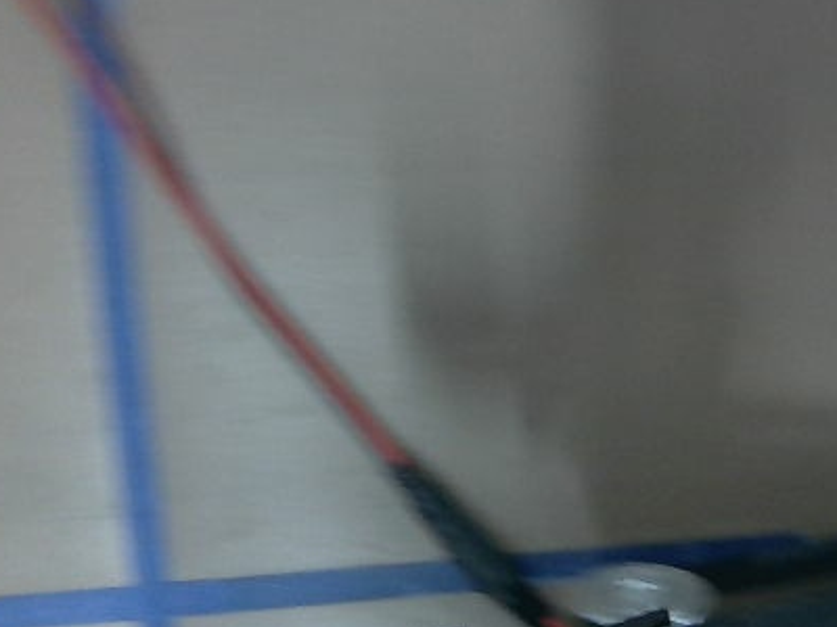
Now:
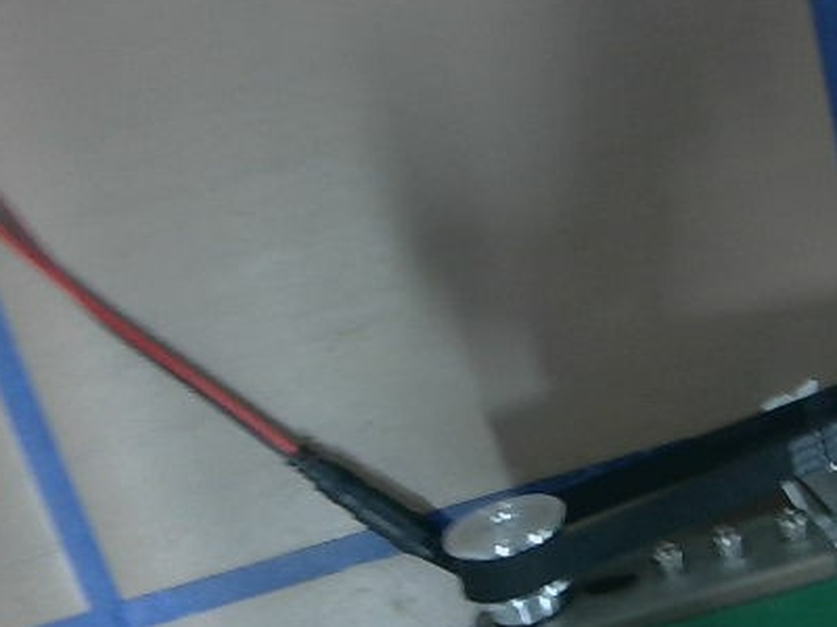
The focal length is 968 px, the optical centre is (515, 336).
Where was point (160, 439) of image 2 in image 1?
[251, 421]
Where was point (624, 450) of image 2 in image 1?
[723, 532]
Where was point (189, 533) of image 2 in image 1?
[256, 526]
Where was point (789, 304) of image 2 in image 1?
out of view
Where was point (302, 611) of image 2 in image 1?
out of view
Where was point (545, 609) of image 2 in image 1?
out of view
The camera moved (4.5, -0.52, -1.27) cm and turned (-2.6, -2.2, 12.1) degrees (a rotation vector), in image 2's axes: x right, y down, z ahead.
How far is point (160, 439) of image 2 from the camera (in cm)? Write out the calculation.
In image 1: (251, 421)
Lens distortion: small
Corrected for the turn = (251, 421) rotated by (2.6, 2.2, -12.1) degrees = (310, 425)
Shift in x = 310 - 160 = 150 px
Pixels from centre = 310 - 515 = -205 px
Depth = (focal length * move right - pixels from centre * move ahead) / shift = (968 * 4.5 - (-205) * (-1.27)) / 150 = (4356 - 260.35) / 150 = 4095.65 / 150 = 27.3 cm
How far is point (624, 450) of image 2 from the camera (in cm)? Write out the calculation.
In image 1: (723, 532)
Lens distortion: small
Corrected for the turn = (723, 532) rotated by (2.6, 2.2, -12.1) degrees = (792, 437)
Shift in x = 792 - 624 = 168 px
Pixels from centre = 792 - 515 = 277 px
Depth = (focal length * move right - pixels from centre * move ahead) / shift = (968 * 4.5 - 277 * (-1.27)) / 168 = (4356 - (-351.79)) / 168 = 4707.79 / 168 = 28.0 cm
